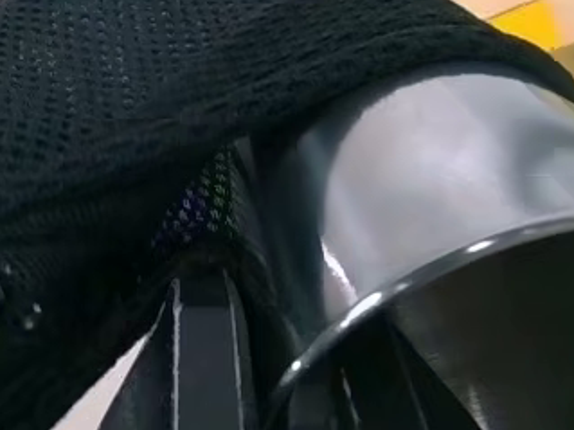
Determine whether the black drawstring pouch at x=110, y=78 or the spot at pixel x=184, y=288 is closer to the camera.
spot at pixel x=184, y=288
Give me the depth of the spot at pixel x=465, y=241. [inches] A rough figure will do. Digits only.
3
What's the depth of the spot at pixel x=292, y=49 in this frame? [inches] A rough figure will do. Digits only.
3
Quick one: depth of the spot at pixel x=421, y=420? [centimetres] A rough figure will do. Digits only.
7
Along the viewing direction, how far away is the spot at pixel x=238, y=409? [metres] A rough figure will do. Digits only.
0.06
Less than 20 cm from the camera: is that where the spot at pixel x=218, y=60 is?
Yes.
